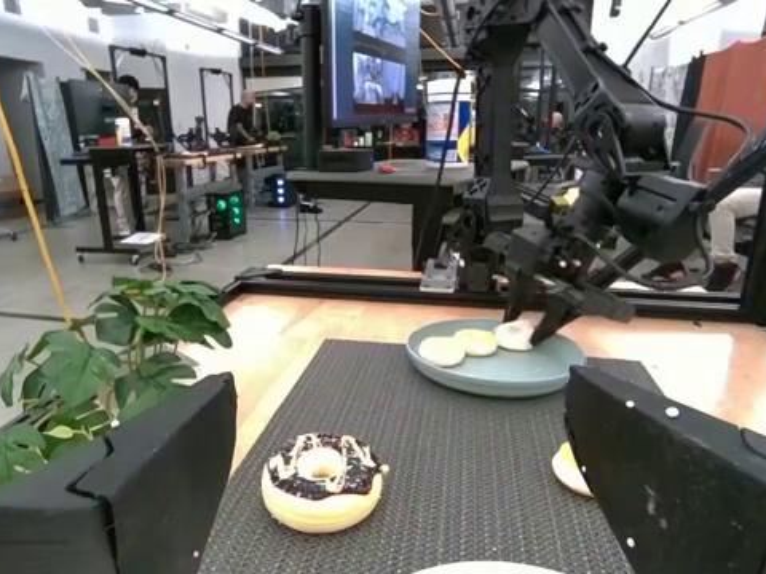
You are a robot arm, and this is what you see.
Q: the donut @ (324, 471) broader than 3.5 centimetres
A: yes
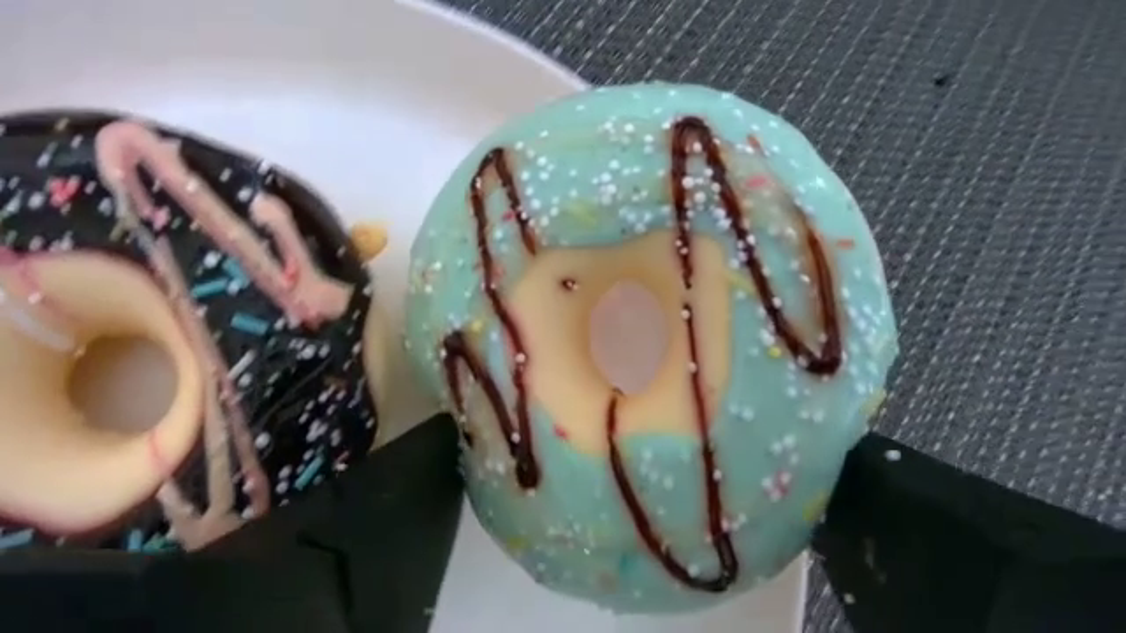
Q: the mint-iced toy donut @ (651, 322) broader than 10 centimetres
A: no
